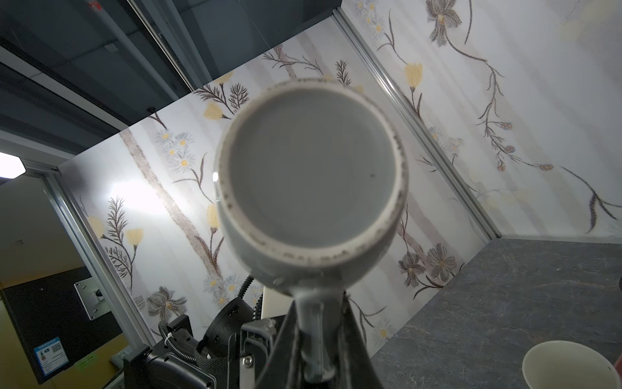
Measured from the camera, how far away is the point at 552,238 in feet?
1.949

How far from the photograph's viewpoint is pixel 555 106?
18.24 inches

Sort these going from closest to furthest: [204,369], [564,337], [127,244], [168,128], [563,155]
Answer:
1. [204,369]
2. [564,337]
3. [563,155]
4. [127,244]
5. [168,128]

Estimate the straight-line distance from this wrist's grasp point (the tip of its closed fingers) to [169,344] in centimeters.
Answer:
27.7

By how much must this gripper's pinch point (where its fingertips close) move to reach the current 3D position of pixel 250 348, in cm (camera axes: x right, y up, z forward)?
(-4.6, -5.3, 5.5)

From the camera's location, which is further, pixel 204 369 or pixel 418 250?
pixel 418 250

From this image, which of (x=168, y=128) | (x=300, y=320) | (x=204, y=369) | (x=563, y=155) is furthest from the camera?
(x=168, y=128)

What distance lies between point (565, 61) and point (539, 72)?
4.1 centimetres

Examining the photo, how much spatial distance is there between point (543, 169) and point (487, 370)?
1.491 feet

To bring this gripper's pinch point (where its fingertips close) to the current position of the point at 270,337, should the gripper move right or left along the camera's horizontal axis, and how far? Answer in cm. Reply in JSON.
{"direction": "left", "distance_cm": 2.8}

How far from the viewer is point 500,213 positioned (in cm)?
70.5

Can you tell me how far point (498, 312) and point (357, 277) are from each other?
2.004ft

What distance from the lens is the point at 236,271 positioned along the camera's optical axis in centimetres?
65.2

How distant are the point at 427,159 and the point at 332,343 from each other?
829 millimetres

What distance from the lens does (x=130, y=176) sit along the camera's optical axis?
65.5cm

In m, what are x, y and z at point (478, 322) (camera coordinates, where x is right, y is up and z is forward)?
(0.362, -0.289, 0.501)

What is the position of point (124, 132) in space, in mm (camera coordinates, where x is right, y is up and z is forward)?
(-597, 156, 671)

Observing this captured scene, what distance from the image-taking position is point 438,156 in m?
0.775

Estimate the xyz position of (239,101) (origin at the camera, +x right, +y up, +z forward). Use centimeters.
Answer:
(-26.8, 26.6, 73.2)

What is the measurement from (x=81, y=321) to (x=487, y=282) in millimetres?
1118

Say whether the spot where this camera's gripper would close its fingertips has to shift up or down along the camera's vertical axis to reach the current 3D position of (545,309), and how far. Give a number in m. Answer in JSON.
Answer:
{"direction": "down", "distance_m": 0.175}

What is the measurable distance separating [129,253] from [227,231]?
30.31 inches

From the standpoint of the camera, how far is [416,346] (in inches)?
21.68

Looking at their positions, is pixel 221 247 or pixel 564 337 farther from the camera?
pixel 221 247

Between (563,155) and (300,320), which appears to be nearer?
(300,320)

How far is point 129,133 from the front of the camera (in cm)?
67.3

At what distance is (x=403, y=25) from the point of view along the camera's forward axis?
2.122 ft
